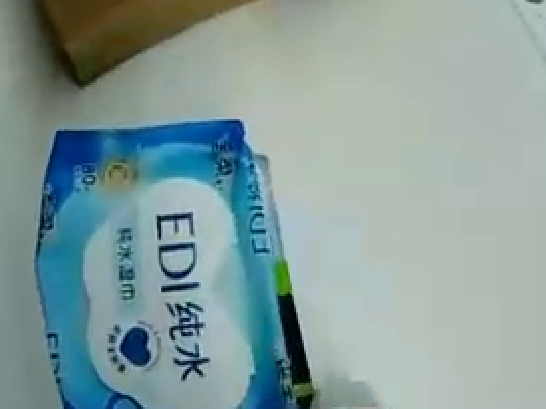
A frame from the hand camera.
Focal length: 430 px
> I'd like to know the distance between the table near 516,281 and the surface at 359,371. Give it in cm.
11.4 cm
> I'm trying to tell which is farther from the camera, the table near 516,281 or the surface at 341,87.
the surface at 341,87
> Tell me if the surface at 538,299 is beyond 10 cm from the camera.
yes
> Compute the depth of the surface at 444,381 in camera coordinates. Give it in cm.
20.5 cm
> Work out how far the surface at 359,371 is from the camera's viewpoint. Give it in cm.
20.8 cm
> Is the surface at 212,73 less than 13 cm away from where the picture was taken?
no
